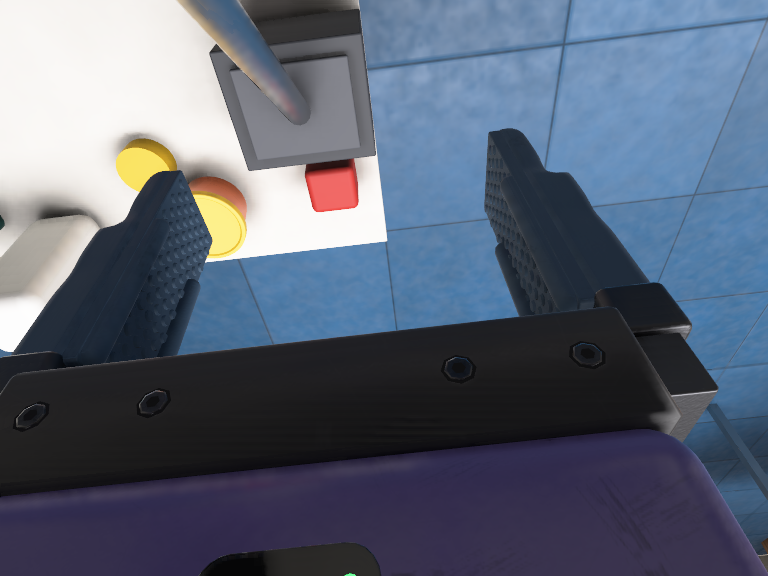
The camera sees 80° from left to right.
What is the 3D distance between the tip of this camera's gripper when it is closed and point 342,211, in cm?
50.8

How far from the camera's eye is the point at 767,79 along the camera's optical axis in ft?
4.00

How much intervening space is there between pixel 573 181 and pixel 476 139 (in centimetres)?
125.7

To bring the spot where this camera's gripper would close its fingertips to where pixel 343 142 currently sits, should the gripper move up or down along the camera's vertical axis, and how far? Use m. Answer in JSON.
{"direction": "up", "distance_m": 0.117}

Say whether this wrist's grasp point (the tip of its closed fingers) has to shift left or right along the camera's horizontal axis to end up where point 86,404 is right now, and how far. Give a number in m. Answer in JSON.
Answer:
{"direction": "left", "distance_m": 0.029}

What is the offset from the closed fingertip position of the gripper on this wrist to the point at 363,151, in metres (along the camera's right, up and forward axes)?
(-0.008, 0.113, 0.334)

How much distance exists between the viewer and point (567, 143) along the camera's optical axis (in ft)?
4.30

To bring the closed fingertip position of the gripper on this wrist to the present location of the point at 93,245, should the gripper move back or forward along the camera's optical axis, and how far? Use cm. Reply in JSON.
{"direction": "back", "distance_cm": 3.6}

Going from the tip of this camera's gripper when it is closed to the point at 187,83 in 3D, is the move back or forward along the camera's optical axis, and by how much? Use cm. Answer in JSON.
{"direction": "forward", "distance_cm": 37.2}

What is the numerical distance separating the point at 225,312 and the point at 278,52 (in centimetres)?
140.1

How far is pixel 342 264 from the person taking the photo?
1.57m

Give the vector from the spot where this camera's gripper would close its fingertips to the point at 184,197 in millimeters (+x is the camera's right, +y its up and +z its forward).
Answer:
(-48, -4, -9)

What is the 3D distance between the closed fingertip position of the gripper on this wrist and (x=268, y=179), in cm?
49.4

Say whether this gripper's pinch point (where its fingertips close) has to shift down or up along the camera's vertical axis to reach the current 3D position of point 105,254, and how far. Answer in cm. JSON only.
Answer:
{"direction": "down", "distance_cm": 2.4}

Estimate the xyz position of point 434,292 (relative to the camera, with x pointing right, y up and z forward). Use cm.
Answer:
(18.7, -1.7, 168.1)

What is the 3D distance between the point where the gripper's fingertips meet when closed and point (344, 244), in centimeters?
54.3

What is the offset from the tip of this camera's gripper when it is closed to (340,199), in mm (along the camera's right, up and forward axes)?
(-40, 78, 418)

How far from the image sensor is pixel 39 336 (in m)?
0.09

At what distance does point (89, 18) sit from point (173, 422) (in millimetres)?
580

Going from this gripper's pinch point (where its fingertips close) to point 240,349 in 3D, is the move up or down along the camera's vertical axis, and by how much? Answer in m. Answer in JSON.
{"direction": "down", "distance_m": 0.042}
